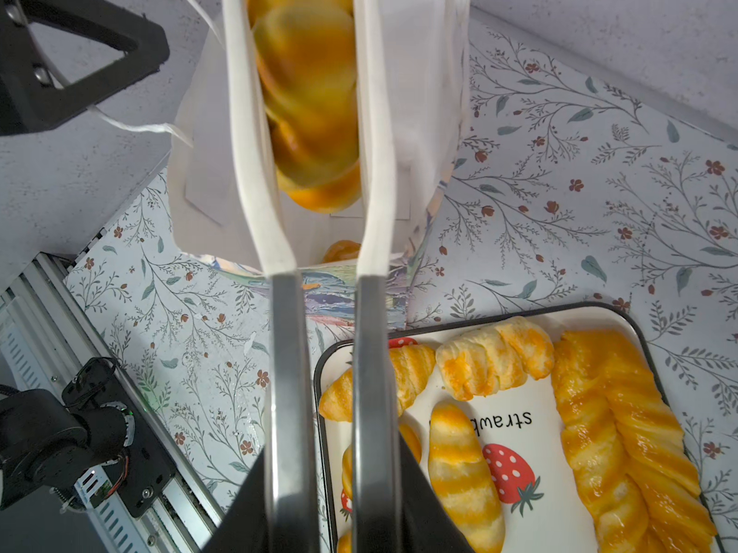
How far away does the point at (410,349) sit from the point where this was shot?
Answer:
0.355m
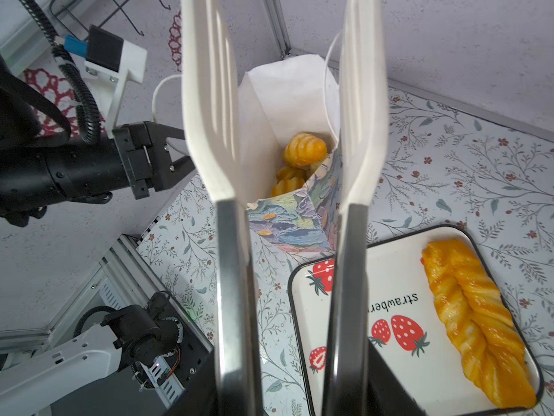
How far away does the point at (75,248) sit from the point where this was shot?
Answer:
0.618m
